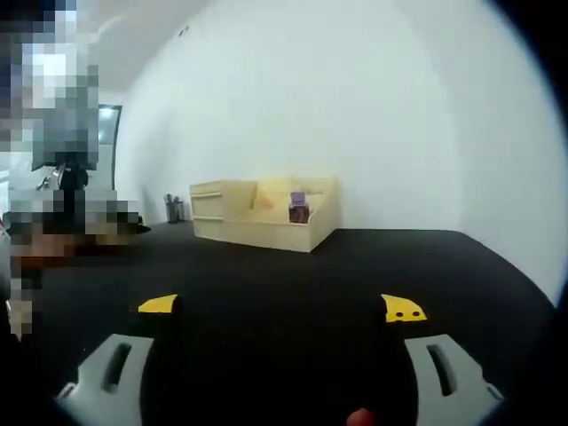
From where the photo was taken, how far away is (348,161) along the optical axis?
0.473 metres

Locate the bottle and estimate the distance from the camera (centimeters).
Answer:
(297, 209), 35.7 centimeters

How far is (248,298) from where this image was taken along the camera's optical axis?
0.630 feet

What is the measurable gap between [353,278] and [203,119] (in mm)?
849

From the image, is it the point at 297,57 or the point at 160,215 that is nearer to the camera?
the point at 297,57

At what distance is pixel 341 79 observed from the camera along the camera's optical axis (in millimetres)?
429

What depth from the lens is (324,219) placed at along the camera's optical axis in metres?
0.403

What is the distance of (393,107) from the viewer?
377 mm

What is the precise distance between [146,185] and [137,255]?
3.541 ft

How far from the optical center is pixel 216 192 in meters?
0.431

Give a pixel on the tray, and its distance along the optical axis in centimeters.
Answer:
[306,232], 32.9 centimeters

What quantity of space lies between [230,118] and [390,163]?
1.925ft

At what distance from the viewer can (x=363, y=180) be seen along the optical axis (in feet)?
1.516

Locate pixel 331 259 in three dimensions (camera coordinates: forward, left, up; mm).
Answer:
(294, -81, -77)

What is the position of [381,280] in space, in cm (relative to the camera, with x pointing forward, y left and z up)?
(20.2, -12.5, -8.5)

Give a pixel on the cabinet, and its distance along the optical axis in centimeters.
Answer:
(222, 210), 43.1 centimeters

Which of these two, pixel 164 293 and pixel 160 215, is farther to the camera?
pixel 160 215

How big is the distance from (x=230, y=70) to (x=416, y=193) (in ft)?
2.748

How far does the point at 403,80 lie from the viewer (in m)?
0.339
